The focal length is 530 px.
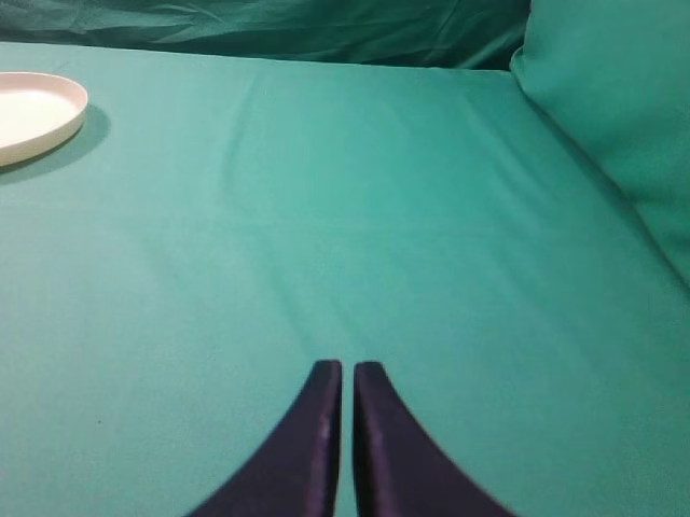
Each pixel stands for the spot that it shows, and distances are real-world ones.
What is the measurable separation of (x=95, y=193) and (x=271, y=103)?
0.22 metres

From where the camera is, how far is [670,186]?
0.38 meters

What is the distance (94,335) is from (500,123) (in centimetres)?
43.4

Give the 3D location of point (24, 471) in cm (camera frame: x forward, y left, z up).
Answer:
(24.3, 14.5, -9.9)

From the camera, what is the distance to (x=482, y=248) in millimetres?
386

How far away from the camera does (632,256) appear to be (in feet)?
1.26

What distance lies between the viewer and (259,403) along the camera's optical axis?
276 mm

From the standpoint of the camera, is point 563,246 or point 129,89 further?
point 129,89

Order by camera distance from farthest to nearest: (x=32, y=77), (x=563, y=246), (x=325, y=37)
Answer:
(x=325, y=37) → (x=32, y=77) → (x=563, y=246)

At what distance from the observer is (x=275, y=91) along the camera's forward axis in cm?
59.9

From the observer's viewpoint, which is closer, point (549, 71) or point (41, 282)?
point (41, 282)

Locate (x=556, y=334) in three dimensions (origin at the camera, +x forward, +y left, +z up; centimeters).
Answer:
(32.2, -13.0, -4.8)

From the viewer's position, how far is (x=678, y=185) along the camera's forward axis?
0.37m

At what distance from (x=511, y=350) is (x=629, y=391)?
0.208 ft

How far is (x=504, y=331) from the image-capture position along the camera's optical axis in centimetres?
32.2

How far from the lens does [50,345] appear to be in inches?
11.85

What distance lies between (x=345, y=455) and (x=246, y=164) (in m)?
0.29

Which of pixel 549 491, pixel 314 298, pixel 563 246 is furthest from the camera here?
pixel 563 246

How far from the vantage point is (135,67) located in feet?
2.08

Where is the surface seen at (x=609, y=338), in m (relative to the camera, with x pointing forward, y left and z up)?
(0.322, -0.161, -0.051)

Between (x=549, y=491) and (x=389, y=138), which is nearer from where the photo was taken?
(x=549, y=491)

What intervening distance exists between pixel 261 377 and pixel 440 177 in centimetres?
25.6

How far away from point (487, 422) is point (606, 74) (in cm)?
33.7
